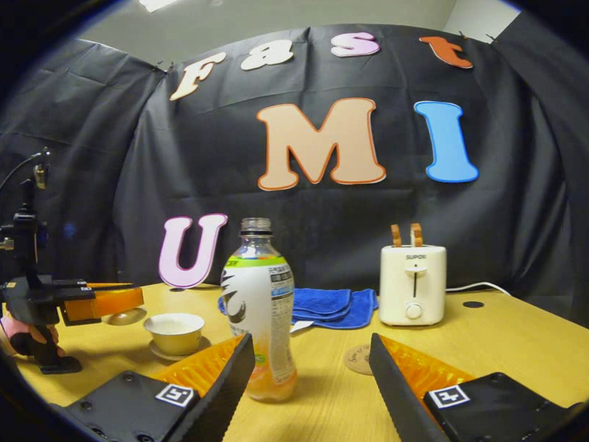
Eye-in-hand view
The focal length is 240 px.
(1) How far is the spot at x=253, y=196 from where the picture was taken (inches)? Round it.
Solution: 29 inches
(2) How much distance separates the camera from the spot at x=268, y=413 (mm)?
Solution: 160 millimeters
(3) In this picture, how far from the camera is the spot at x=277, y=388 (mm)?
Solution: 180 millimeters
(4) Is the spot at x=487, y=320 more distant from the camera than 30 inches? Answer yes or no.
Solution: no
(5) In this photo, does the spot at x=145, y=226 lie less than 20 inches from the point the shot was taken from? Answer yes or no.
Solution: no
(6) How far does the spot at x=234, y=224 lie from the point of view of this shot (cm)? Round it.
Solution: 73 centimeters
